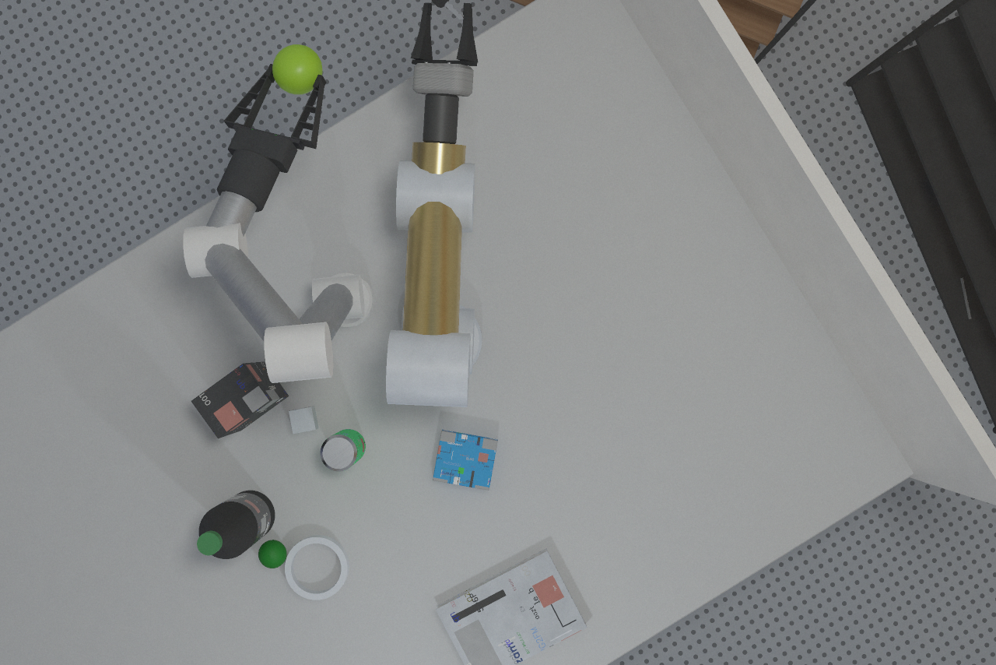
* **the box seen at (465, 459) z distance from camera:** 2.06m.
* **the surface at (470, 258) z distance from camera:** 2.09m.
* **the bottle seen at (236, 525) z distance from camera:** 1.86m.
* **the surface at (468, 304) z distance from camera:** 2.09m.
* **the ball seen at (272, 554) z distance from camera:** 2.04m.
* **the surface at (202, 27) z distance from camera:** 2.75m.
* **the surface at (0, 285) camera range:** 2.75m.
